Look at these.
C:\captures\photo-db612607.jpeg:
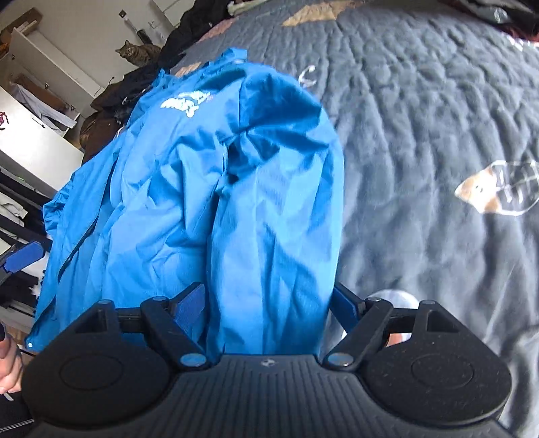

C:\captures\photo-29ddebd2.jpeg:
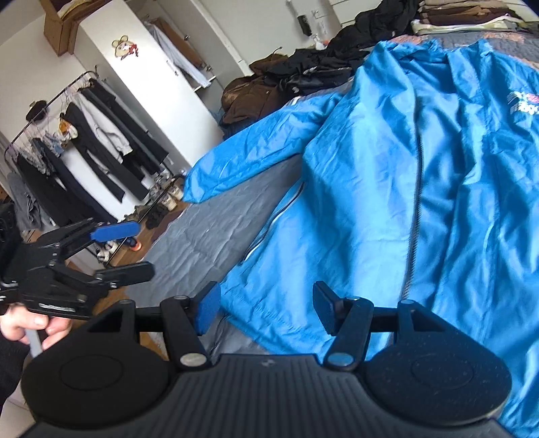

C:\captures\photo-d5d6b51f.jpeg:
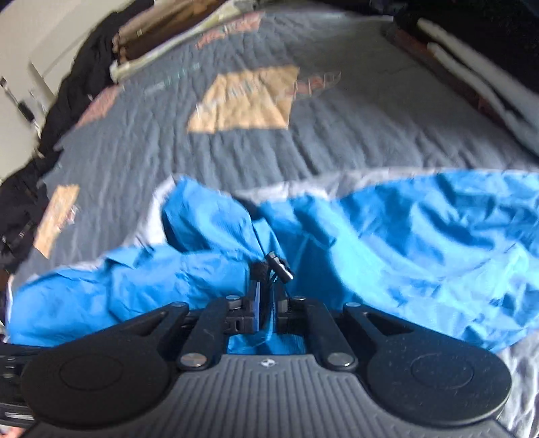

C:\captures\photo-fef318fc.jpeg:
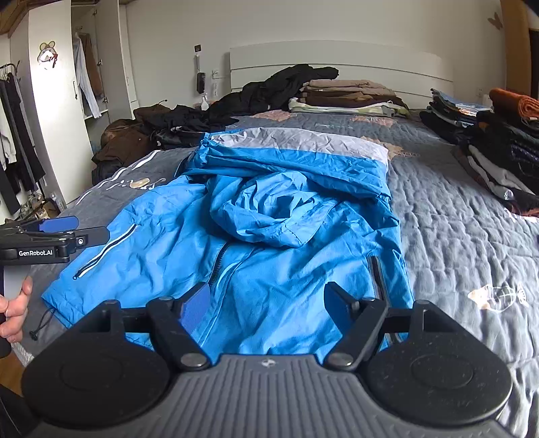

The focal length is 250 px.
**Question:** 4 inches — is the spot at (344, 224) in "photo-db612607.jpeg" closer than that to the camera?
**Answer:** No

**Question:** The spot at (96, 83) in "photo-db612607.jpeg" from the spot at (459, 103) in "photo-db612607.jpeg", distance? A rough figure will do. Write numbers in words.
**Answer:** One hundred eleven inches

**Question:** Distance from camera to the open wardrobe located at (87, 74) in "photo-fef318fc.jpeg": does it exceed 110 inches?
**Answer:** No

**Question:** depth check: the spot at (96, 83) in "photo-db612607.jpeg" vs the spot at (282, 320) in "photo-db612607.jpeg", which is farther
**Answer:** The spot at (96, 83) in "photo-db612607.jpeg"

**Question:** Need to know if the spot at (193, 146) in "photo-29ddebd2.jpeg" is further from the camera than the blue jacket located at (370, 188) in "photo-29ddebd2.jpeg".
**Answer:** Yes

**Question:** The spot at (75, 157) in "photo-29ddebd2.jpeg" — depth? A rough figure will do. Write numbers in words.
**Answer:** Sixty-two inches

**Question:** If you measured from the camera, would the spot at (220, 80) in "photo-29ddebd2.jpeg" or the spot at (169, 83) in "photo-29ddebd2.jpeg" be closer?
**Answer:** The spot at (169, 83) in "photo-29ddebd2.jpeg"

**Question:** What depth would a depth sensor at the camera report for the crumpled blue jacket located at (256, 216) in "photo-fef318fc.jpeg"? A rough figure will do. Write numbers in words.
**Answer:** Fourteen inches

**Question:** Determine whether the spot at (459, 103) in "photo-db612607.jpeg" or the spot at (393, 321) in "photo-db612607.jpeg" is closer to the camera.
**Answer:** The spot at (393, 321) in "photo-db612607.jpeg"

